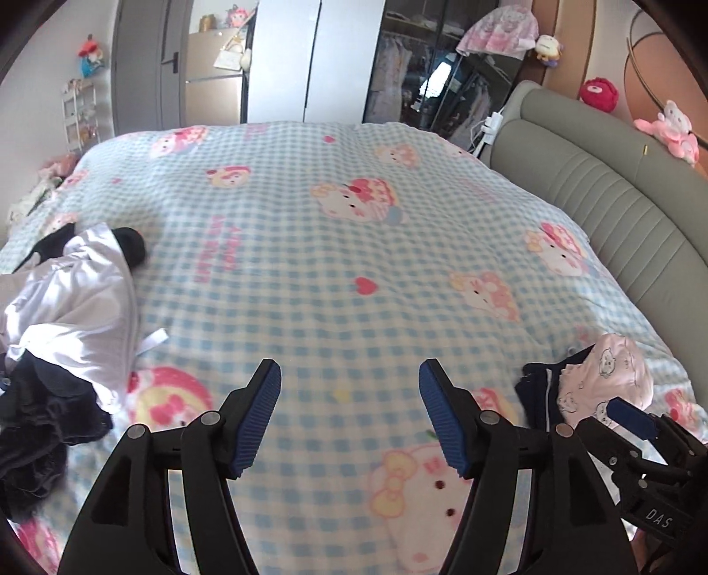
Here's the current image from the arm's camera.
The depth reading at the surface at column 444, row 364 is 341 mm.
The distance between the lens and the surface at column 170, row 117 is 1700 mm.
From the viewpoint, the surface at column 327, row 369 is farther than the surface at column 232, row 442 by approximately 249 mm.
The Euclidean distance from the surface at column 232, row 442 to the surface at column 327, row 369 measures 254 mm.
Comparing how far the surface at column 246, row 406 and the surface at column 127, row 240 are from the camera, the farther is the surface at column 127, row 240.
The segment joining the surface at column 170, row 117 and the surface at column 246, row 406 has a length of 2786 mm.
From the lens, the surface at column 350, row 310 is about 382 mm away.
